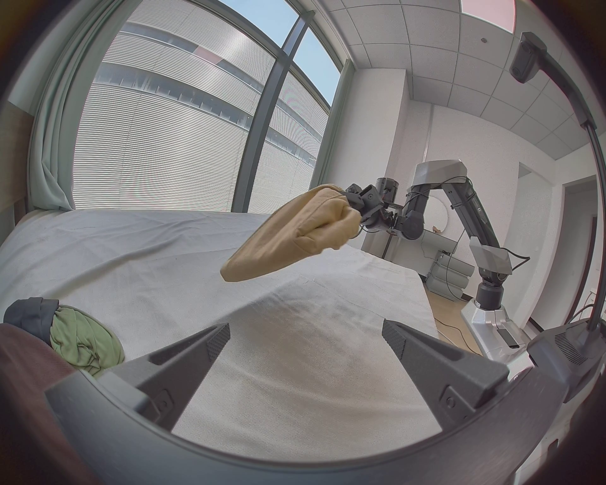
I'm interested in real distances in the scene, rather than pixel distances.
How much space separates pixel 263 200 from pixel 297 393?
1.62 metres

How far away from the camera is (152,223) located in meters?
0.58

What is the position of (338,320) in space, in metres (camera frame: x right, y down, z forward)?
(0.086, 0.189, 0.369)

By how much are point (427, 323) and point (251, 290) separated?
0.56 metres

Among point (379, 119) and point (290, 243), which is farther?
point (379, 119)

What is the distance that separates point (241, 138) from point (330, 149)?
3.947ft

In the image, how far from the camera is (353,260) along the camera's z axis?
34.38 inches

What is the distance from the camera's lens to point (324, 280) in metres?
0.55

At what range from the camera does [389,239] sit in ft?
7.57

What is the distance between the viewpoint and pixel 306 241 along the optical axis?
186 mm

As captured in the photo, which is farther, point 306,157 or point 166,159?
point 306,157

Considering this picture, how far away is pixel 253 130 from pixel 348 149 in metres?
1.25

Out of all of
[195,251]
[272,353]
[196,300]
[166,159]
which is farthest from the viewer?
[166,159]

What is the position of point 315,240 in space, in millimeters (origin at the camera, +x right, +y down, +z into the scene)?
(15, -2, 188)

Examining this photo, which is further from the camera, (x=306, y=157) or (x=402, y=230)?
(x=306, y=157)

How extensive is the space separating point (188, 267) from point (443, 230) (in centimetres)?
296.3

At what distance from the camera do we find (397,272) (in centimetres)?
89.1

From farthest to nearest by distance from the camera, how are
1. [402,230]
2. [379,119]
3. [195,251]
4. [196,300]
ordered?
[379,119]
[195,251]
[402,230]
[196,300]

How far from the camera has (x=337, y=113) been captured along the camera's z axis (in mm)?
1804

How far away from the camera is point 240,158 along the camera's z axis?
1329mm

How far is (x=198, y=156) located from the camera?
1.00 metres

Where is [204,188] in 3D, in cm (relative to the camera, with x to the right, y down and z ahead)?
(-78.6, -43.6, 115.5)

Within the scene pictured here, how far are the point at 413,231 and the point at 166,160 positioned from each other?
136.2 cm
